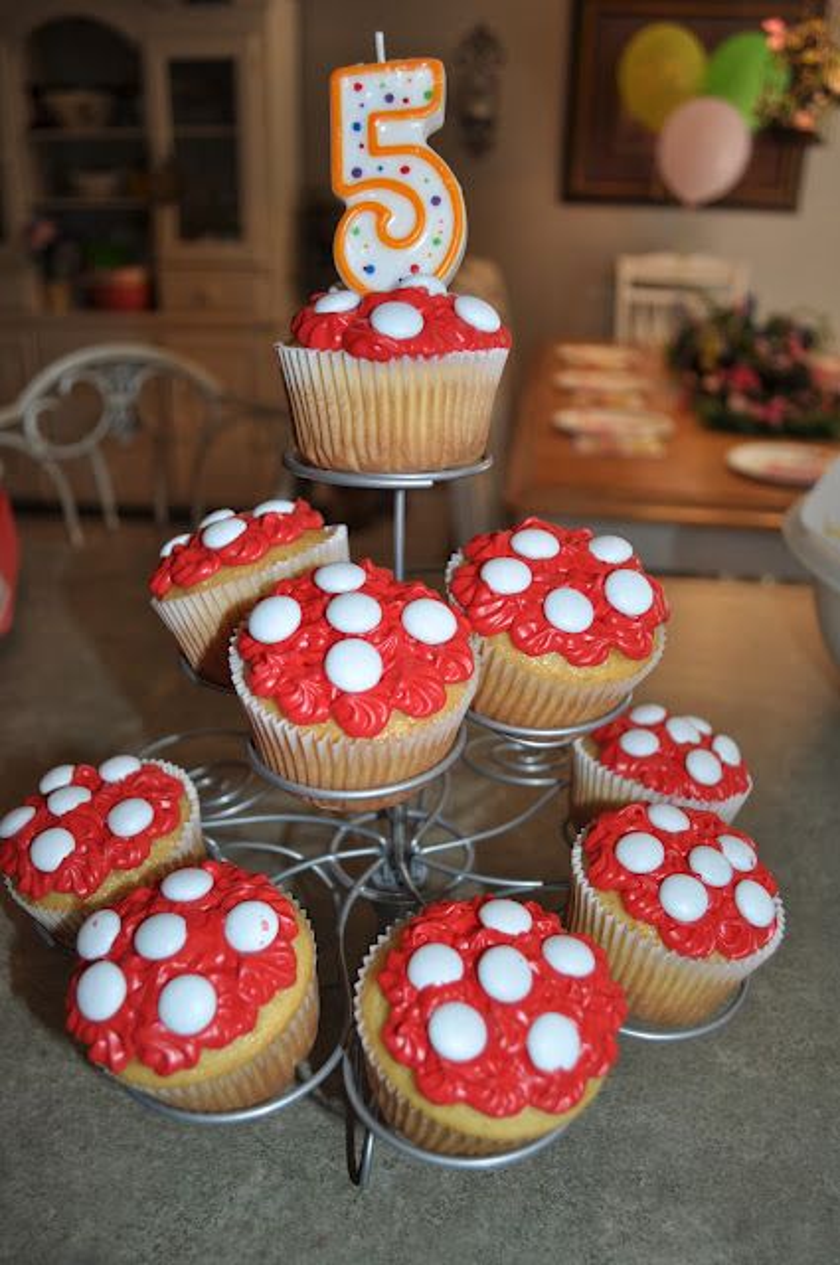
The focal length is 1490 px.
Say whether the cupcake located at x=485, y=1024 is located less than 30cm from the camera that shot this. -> Nope.
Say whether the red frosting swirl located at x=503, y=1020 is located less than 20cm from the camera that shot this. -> Nope.
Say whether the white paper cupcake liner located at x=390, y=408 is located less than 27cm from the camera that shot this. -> Nope.
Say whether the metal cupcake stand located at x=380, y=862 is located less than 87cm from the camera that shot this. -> Yep.
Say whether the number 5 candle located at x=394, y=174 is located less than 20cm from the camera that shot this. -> Nope.
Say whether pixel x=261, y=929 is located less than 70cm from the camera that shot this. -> Yep.
